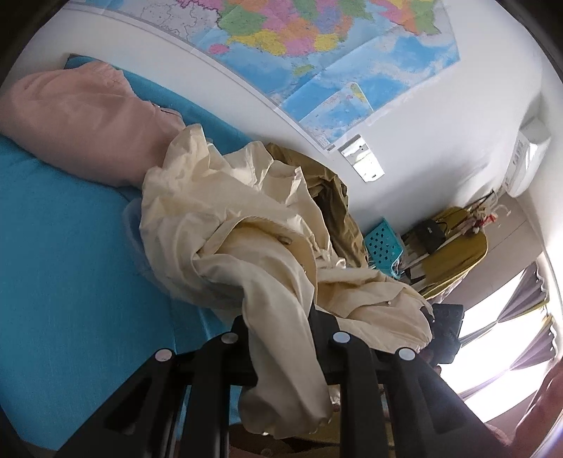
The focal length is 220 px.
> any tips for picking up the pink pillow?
grip a soft edge or corner and lift gently
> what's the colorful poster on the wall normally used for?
It's a map, used for looking up places and countries.
> Estimate the camera's range to pixel (181, 342).
18 centimetres
> At what distance from the camera does the turquoise basket at pixel (383, 246) appear?
94 centimetres
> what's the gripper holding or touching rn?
crumpled beige fabric
